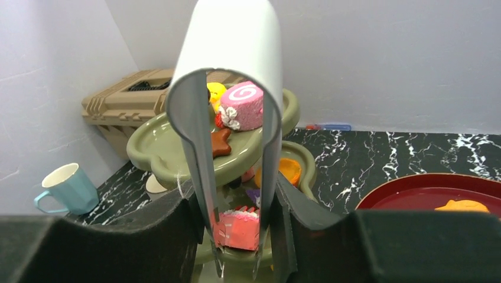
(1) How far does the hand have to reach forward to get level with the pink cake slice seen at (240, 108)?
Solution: 115 millimeters
